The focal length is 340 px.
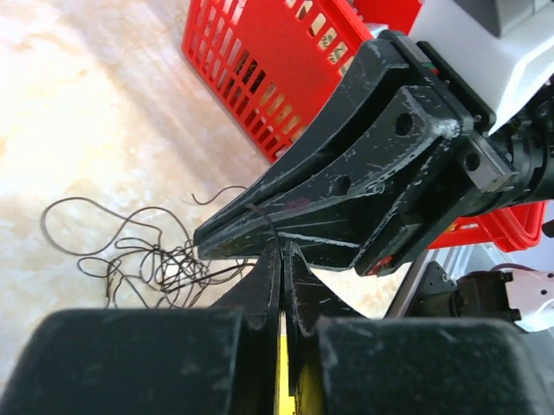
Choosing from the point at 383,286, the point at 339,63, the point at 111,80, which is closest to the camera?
the point at 339,63

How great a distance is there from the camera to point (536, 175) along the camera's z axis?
15.9 cm

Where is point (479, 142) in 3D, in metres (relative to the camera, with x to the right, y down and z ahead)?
(0.067, -0.022, 0.113)

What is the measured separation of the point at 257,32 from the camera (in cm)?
35.2

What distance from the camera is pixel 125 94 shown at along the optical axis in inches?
15.85

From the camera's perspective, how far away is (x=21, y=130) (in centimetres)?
33.0

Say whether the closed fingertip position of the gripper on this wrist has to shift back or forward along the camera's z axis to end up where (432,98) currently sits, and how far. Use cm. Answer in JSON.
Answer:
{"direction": "back", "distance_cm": 3.6}

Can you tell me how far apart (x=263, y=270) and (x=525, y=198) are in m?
0.14

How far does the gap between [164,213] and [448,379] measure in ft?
1.25

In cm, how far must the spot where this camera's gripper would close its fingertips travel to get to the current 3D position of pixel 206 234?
4.1

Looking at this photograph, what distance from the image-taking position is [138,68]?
0.42 metres

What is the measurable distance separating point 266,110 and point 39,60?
252 millimetres

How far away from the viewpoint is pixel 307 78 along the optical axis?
1.129 ft

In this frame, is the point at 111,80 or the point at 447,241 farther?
the point at 111,80

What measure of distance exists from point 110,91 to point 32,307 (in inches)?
9.74

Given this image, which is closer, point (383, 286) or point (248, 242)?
point (248, 242)

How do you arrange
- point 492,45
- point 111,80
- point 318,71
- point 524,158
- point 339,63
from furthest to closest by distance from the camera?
point 111,80
point 318,71
point 339,63
point 524,158
point 492,45

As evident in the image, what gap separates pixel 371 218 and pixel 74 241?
295 mm

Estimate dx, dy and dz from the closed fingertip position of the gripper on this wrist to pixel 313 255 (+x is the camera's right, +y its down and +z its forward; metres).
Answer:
(0.016, 0.005, 0.024)

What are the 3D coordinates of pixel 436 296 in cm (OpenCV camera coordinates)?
(23.7, 13.6, 51.2)

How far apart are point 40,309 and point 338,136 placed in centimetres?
30.4

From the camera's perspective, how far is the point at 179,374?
30mm

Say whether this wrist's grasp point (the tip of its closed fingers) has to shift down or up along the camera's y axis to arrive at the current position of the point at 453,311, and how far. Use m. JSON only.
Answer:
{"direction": "down", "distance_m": 0.126}

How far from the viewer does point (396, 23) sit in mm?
519

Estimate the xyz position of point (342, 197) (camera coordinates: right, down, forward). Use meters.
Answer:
(0.024, -0.004, 0.133)

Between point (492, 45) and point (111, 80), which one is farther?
point (111, 80)

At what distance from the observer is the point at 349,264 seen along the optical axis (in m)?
0.18
